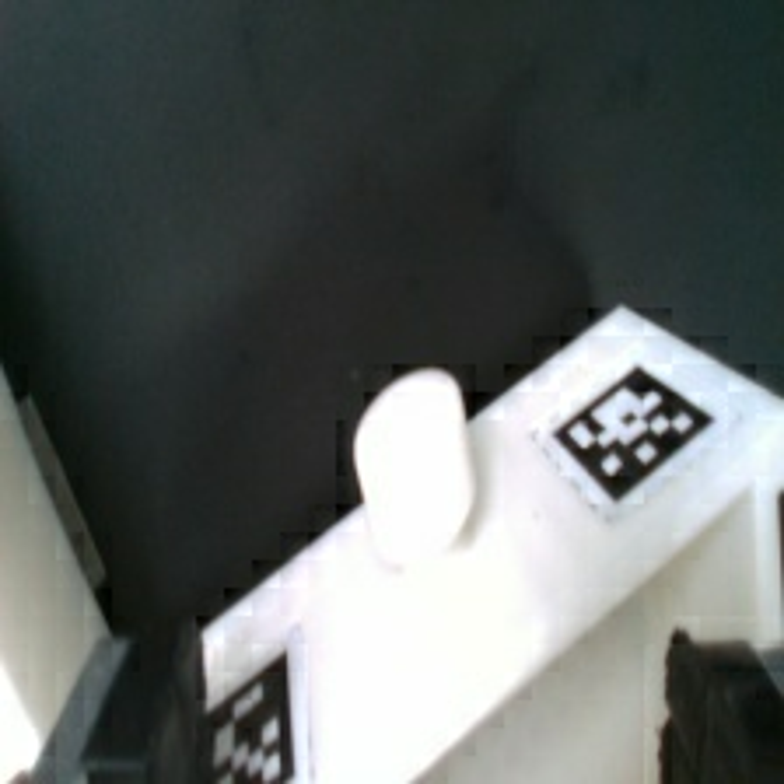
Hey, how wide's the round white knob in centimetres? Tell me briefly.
The round white knob: about 2 centimetres.

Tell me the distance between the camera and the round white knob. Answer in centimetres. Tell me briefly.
I'd say 9 centimetres.

